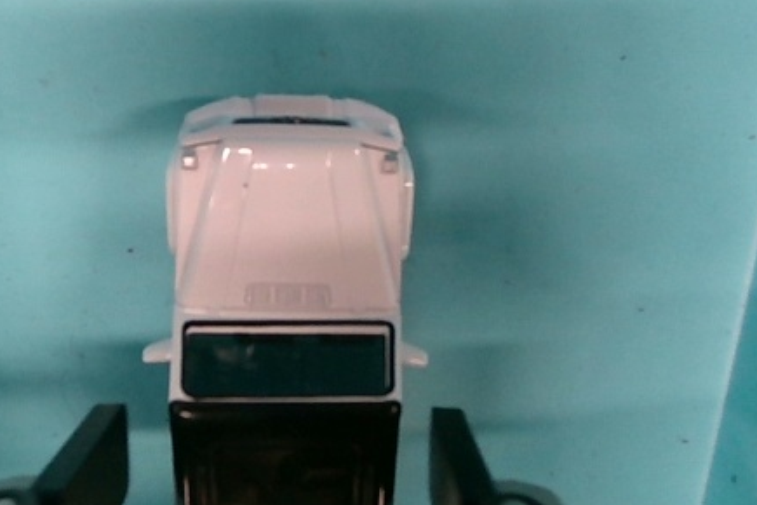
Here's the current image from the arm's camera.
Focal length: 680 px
Operator: How far must the arm move sideways so the gripper is aligned with the white jeep toy at pixel (x=289, y=279)? [millimetres]
Robot: right 3 millimeters
